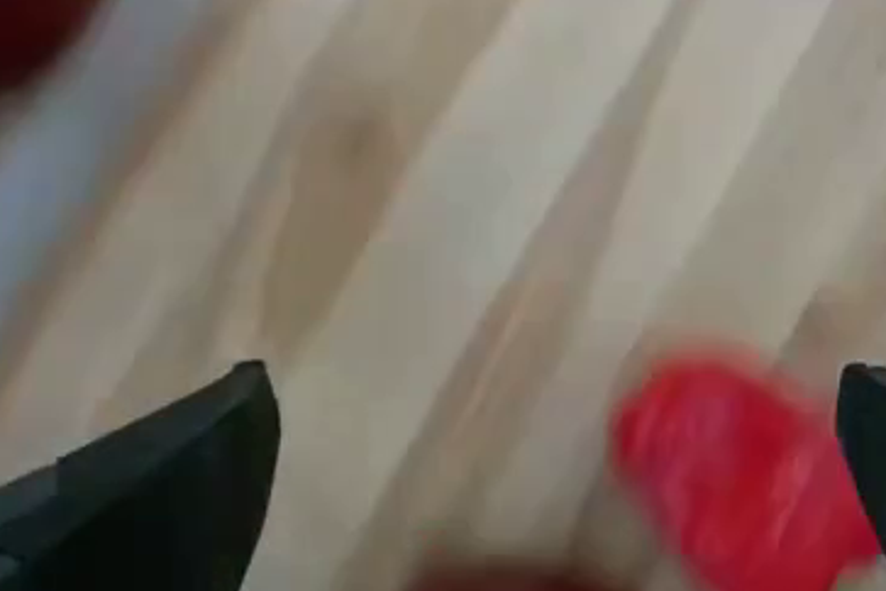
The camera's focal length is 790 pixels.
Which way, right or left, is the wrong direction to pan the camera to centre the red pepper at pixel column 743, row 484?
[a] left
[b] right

a

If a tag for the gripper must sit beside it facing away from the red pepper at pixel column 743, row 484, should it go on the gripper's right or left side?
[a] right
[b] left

b

